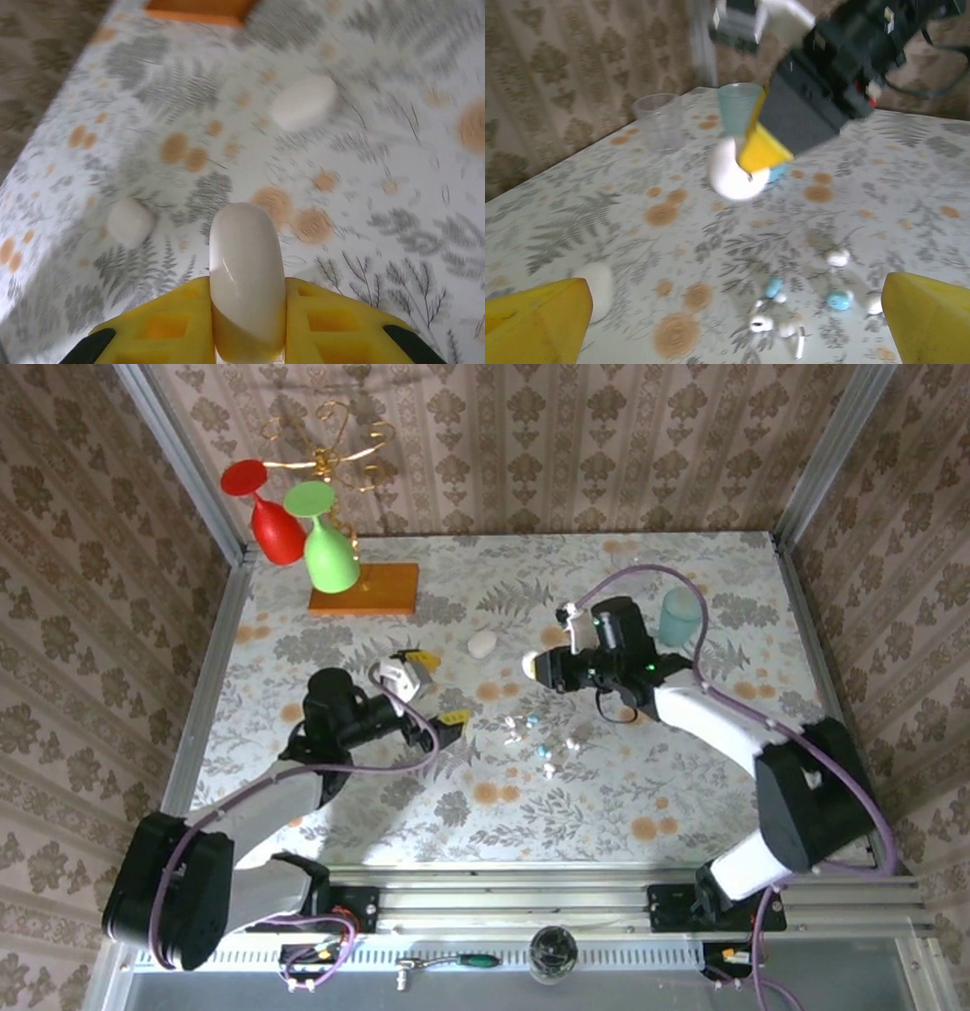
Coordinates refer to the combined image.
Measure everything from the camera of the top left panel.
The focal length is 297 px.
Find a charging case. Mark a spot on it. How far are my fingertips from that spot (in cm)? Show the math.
Where the fingertips would meet: pixel (248, 294), depth ≈ 9.3 cm
Charging case: pixel (246, 250), depth ≈ 7.6 cm
Ahead = object depth − fingertip depth = 7.6 − 9.3 = -1.7 cm
Right of the fingertips ≈ -0.1 cm
Down from the fingertips ≈ -1.8 cm
Total distance = √(ahead² + right² + down²) = √((-1.7)² + (-0.1)² + (-1.8)²) = 2.5 cm
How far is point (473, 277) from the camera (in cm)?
17.7
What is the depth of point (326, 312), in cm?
7.0
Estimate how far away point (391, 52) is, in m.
0.25
